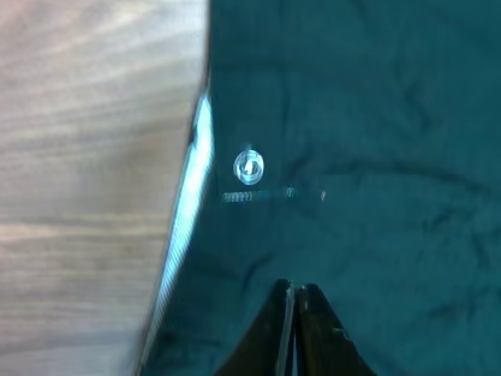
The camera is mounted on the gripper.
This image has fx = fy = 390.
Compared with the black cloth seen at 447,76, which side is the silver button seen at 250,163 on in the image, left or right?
left
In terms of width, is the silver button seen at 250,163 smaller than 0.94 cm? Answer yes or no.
no
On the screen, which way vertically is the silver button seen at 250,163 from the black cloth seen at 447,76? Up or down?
down
